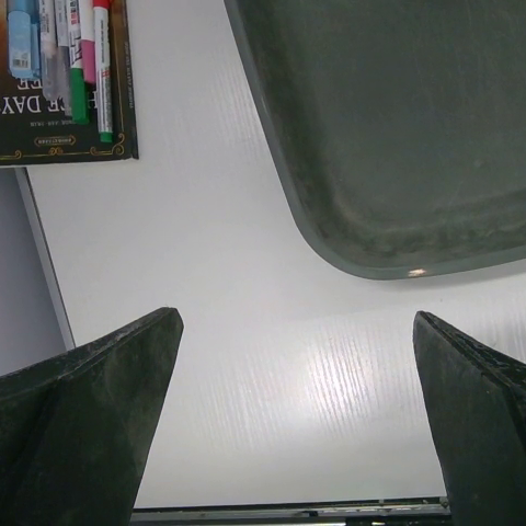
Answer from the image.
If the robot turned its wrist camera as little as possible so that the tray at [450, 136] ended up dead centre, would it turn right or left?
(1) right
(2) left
(1)
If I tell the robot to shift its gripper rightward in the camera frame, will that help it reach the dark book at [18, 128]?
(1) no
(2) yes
(1)
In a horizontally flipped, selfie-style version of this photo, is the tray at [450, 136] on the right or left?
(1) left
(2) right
(1)
